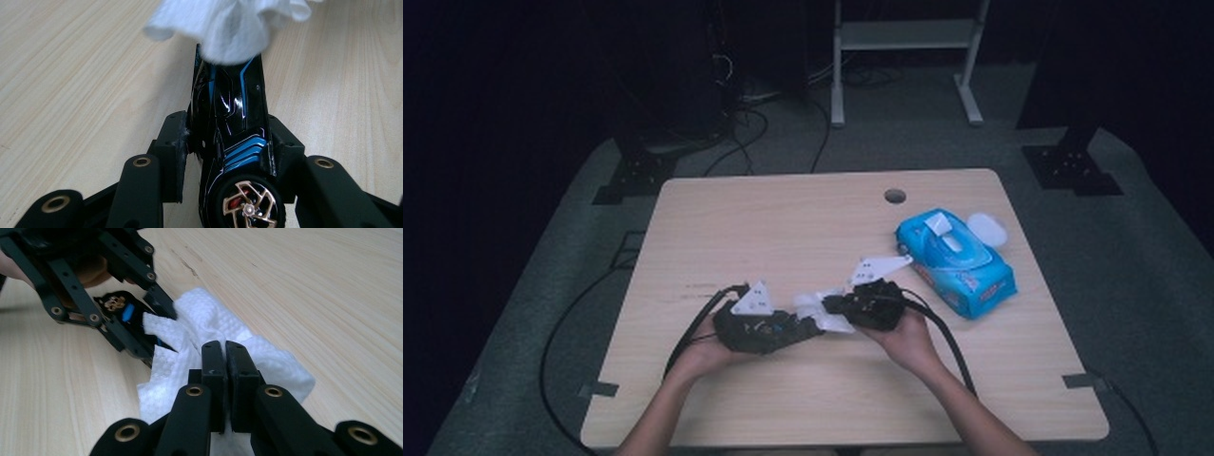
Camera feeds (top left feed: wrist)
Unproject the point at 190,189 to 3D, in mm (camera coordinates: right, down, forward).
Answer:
(-6, 46, 124)

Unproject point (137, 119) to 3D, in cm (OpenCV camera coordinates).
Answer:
(-4.8, 0.4, 15.5)

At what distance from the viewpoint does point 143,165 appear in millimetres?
68

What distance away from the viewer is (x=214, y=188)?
7.0 cm

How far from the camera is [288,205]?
0.334 feet

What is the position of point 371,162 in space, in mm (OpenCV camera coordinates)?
(108, 31, 129)

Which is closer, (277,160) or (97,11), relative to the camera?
(277,160)

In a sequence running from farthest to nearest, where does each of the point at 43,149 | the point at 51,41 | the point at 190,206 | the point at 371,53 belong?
the point at 51,41
the point at 371,53
the point at 43,149
the point at 190,206

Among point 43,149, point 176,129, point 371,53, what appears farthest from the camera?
point 371,53

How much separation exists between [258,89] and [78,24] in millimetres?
221

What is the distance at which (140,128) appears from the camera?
0.152 m

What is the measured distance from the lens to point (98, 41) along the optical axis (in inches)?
7.91

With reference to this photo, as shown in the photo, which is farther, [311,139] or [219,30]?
[311,139]

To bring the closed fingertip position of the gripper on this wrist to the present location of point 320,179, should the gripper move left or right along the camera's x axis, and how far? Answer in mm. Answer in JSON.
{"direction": "right", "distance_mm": 24}

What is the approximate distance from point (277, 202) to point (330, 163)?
2.2 centimetres

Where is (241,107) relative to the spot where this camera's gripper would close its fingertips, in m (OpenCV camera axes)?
(0.005, -0.009, -0.035)

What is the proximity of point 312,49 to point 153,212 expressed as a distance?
0.186 meters

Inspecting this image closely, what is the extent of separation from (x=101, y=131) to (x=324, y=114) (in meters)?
0.163

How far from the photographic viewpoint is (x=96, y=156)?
5.63 inches

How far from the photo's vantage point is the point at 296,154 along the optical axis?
0.232ft

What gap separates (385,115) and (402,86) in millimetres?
32

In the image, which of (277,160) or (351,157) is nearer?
(277,160)

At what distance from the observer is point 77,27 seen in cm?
21.4

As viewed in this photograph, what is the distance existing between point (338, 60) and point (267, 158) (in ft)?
0.489

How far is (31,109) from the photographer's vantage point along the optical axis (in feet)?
0.545

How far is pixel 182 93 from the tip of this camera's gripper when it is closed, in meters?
0.062

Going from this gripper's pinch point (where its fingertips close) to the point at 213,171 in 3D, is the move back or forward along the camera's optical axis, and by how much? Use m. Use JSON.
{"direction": "back", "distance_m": 0.039}
